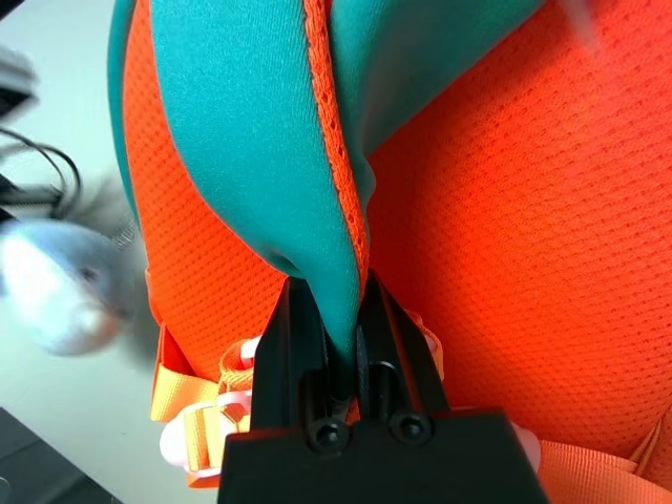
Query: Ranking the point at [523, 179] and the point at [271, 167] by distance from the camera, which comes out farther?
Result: the point at [523, 179]
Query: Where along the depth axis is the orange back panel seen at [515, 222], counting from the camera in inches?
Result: 5 inches
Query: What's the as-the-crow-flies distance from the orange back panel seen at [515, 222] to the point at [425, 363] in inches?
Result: 3 inches
